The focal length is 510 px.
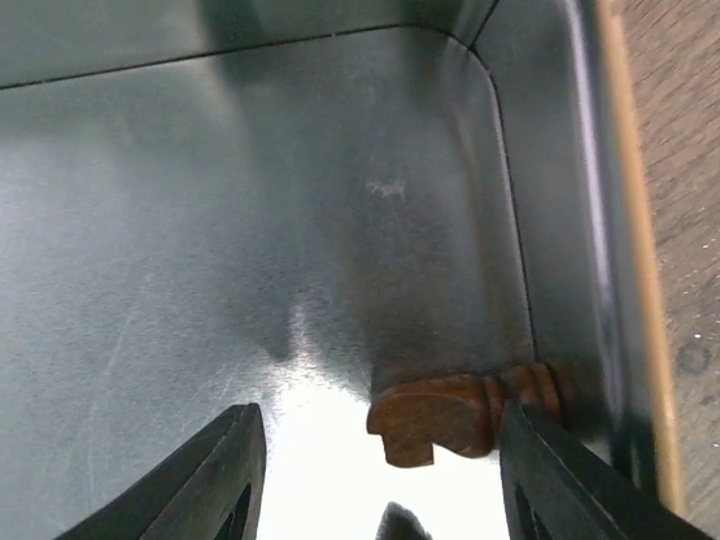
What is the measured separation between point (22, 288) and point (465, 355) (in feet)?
0.330

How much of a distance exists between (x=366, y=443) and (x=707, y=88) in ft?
0.365

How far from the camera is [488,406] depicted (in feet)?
0.343

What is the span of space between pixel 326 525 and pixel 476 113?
9.8 cm

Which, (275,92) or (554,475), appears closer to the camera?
(554,475)

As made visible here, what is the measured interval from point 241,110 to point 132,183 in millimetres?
29

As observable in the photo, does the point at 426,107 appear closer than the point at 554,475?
No

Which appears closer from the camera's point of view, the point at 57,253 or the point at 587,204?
the point at 587,204

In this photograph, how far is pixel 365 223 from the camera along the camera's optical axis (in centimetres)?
11.3

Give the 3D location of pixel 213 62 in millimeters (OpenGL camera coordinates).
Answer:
(-32, 46, -111)

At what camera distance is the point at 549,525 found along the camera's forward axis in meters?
0.074

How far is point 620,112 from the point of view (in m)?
0.061

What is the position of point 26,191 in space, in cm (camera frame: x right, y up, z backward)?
(-7.4, 1.8, -11.3)

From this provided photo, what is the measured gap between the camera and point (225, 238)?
0.114 metres

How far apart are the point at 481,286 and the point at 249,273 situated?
52 mm

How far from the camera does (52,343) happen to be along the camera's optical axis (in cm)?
11.6

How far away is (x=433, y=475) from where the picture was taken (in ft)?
0.377

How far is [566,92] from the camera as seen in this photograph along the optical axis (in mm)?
70

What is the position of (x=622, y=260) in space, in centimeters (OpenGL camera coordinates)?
(3.4, 0.1, -6.5)

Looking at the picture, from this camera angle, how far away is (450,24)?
102 millimetres

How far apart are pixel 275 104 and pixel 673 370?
11.0 cm
